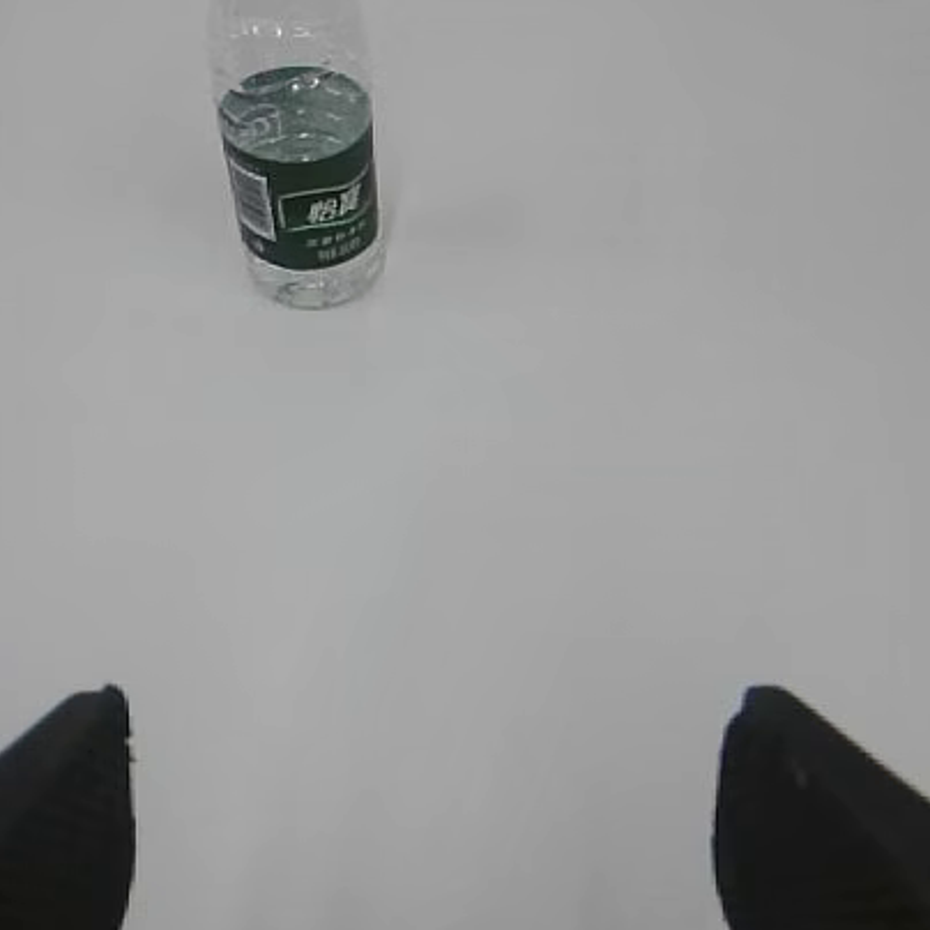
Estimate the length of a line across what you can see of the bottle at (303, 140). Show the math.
Actual span ≈ 5.8 cm
Edge pixels: (221, 147), (372, 135)
Span in the image = √((372 − 221)² + (147 − 135)²) = 151 px
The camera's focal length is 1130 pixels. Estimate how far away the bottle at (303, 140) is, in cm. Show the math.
Depth = focal length × actual span ÷ span in the image = 1130 × 5.8 ÷ 151 = 43.4 cm
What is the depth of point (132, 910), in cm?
32.9
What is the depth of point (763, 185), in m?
0.536
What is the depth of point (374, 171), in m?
0.450
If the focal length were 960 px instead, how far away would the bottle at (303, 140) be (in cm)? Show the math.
Depth = focal length × actual span ÷ span in the image = 960 × 5.8 ÷ 151 = 36.9 cm
